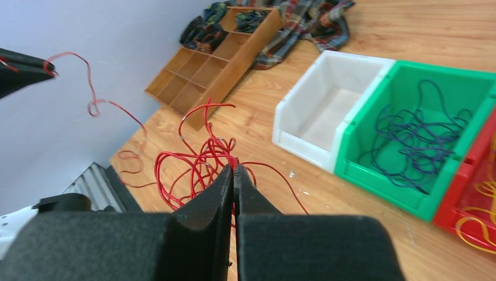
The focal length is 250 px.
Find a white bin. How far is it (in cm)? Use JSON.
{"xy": [317, 109], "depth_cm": 46.3}
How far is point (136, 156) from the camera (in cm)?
64.1
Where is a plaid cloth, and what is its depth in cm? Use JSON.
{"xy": [314, 20], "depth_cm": 58.5}
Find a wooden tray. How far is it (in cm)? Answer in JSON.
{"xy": [200, 75], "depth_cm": 63.9}
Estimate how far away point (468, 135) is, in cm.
26.0
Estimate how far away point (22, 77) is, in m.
0.240
